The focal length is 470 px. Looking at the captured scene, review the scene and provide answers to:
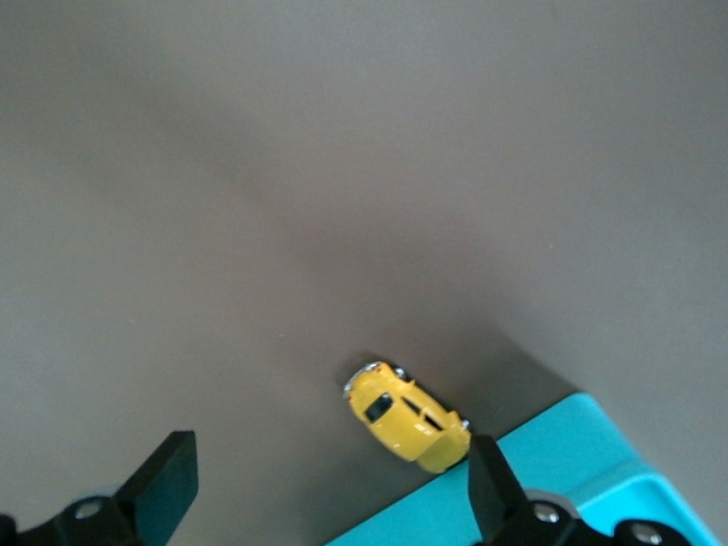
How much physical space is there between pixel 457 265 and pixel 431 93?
11.5 cm

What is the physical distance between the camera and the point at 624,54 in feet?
0.906

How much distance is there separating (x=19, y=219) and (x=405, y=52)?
0.295 meters

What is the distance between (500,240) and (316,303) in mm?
137

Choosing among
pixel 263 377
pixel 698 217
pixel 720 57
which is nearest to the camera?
pixel 720 57

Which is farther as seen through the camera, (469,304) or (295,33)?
(469,304)

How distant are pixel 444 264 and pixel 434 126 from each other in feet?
0.304

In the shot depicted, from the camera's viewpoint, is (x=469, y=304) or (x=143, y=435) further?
(x=143, y=435)

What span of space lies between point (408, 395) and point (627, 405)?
0.556ft

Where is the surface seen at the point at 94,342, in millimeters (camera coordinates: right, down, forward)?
(-211, 54, 361)

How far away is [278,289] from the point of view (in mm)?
338

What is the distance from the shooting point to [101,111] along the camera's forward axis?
12.06 inches

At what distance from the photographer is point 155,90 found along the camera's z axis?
30.0 cm

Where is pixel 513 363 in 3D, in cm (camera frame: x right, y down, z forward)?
(11.2, 6.7, 34.4)

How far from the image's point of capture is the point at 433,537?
329mm

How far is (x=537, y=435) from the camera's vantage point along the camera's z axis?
33.4 cm

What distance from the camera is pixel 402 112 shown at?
295mm

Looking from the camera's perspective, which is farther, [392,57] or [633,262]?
[633,262]

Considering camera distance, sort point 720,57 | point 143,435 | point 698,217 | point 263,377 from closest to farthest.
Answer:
point 720,57 → point 698,217 → point 263,377 → point 143,435

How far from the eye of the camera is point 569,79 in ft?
0.927

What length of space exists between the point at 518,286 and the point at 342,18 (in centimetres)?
20.9

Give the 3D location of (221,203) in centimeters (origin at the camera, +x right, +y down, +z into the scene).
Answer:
(-9.8, -4.8, 32.1)

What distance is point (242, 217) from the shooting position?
12.70 inches
